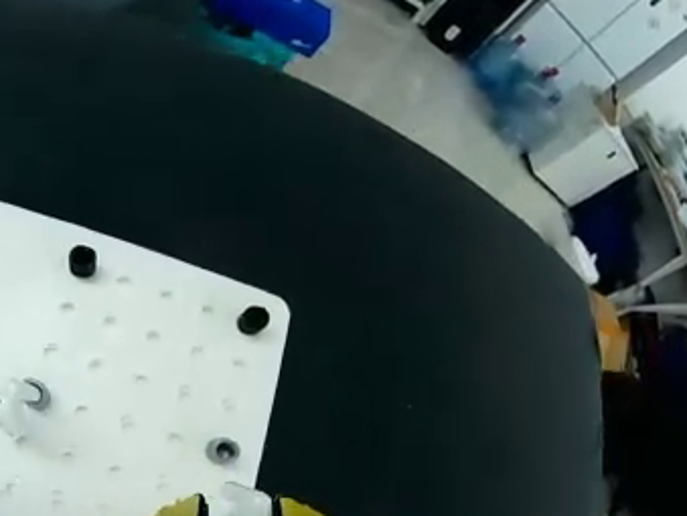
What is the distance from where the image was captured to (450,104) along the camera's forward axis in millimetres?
2270

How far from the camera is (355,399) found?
0.22 m

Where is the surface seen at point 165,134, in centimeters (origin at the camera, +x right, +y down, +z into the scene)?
(-9.7, -7.5, 22.4)

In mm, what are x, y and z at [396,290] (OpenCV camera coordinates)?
(33, 19, 265)

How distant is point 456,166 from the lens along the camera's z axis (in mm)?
1957

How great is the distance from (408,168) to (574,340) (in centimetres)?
24.1

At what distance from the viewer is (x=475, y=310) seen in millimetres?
304

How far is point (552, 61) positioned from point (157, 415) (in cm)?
325.8

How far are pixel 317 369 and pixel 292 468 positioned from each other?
0.170 feet

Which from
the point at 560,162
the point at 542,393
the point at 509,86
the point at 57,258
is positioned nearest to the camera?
the point at 57,258

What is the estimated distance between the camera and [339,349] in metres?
0.22

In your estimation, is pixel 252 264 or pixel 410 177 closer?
pixel 252 264

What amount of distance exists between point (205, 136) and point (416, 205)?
6.18 inches

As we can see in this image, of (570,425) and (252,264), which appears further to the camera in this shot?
(570,425)

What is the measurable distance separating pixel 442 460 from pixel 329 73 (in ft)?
5.87

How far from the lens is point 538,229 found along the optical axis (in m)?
2.18

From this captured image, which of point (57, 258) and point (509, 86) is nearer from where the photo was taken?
point (57, 258)

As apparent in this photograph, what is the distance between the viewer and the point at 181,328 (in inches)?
6.81

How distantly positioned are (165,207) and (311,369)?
0.11 metres

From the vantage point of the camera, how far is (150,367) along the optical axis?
6.25 inches

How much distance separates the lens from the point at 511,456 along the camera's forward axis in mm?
270

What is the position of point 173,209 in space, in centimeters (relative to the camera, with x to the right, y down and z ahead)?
(-8.5, -2.7, 20.5)

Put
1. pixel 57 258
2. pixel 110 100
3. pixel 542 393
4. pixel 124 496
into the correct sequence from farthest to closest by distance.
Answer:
pixel 542 393, pixel 110 100, pixel 57 258, pixel 124 496
